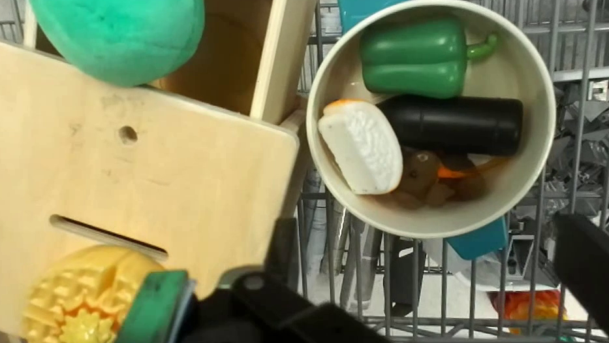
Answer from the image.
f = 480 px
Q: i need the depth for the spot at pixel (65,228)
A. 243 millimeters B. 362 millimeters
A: A.
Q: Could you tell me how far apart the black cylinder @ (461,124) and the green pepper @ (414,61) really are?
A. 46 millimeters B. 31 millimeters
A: A.
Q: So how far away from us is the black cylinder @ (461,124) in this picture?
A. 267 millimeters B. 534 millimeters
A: A.
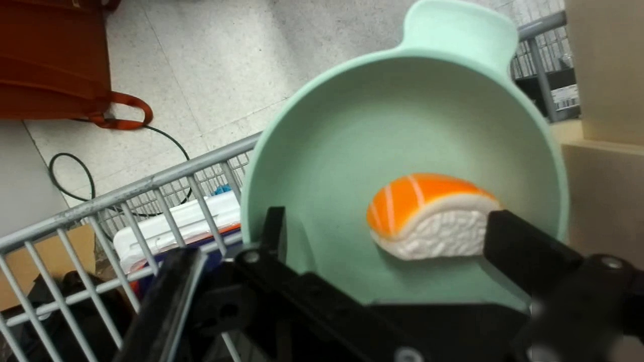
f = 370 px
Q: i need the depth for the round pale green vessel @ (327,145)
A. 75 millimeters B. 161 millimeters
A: B.
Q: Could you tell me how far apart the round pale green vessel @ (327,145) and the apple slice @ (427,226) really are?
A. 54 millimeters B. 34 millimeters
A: A.
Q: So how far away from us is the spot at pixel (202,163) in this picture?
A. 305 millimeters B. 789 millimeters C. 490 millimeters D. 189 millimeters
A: D.
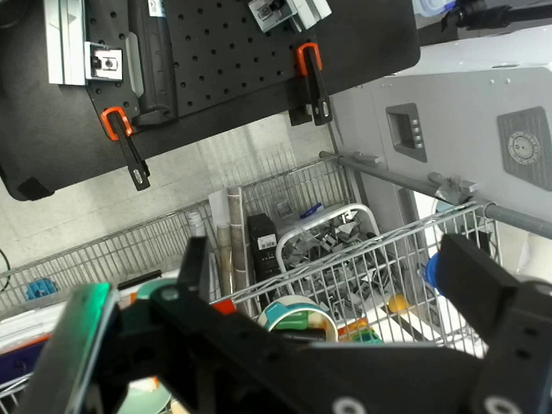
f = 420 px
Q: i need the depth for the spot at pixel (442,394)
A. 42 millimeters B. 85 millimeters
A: B.
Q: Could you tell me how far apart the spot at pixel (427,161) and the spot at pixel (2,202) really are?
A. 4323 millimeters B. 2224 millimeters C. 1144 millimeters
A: C.
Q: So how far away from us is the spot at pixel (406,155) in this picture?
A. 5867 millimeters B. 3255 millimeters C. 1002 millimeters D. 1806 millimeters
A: C.
